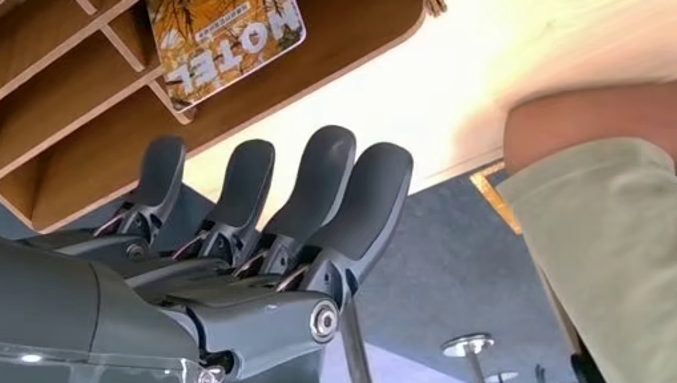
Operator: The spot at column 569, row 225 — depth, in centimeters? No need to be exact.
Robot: about 43 centimeters
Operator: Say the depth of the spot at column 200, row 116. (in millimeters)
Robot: about 235 millimeters
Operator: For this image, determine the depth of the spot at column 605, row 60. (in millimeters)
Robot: about 448 millimeters
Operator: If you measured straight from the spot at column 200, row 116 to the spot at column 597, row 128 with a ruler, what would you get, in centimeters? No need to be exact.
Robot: about 32 centimeters
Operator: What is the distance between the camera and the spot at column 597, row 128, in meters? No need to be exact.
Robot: about 0.45 meters
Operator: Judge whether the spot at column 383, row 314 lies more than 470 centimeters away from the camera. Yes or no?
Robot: no
